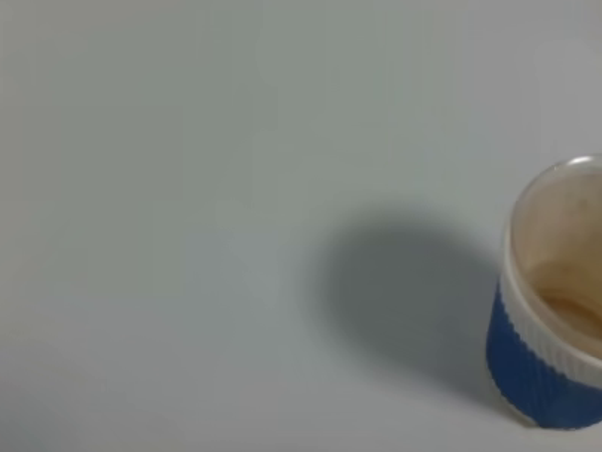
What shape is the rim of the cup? The rim is round, though the photo's right edge cuts part of it off.
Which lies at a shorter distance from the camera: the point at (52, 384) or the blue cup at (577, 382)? the blue cup at (577, 382)
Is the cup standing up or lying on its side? Standing upright
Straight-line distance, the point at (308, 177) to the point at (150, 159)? 8.3 cm
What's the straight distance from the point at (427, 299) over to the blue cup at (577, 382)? 10.1 cm
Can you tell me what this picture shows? A blue and white cup with brownish stains inside sits at the right edge of a plain pale grey surface, casting a soft shadow to its left.
